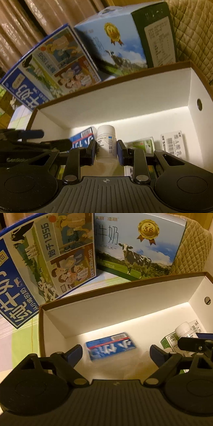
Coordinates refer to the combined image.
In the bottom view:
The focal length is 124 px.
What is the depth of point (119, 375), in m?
0.212
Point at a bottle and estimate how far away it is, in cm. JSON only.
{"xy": [185, 330], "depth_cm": 16.1}
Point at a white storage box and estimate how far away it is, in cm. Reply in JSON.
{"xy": [113, 309], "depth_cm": 21.2}
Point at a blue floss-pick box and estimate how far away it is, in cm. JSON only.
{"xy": [110, 346], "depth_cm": 21.0}
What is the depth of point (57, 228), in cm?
16.6
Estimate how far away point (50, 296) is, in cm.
27.1
